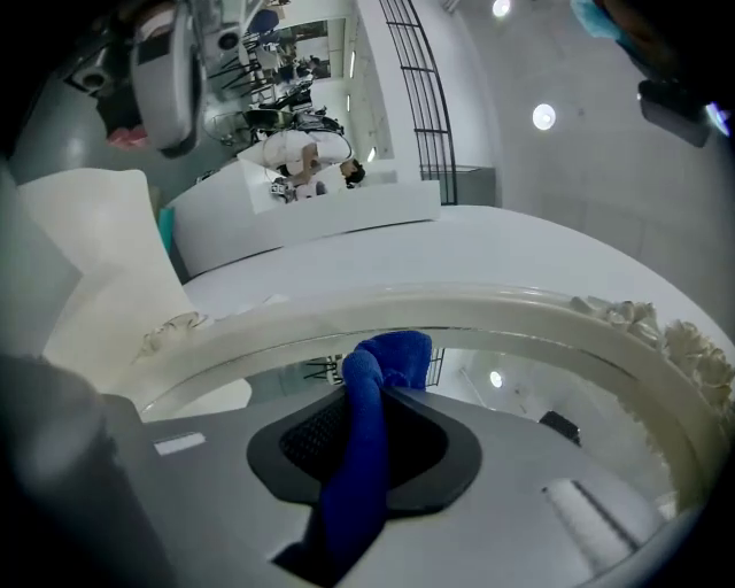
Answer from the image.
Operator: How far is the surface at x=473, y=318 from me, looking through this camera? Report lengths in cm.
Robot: Looks like 15.3 cm.
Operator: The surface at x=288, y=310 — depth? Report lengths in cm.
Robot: That's 19.3 cm.
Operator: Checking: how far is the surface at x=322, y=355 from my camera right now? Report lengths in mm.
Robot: Around 200 mm.
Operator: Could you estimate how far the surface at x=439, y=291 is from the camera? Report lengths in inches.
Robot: The surface at x=439, y=291 sits about 6.8 in away.
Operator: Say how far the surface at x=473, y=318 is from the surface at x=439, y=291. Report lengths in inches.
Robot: About 1.7 in, straight-line.
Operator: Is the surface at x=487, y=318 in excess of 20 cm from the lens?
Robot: No
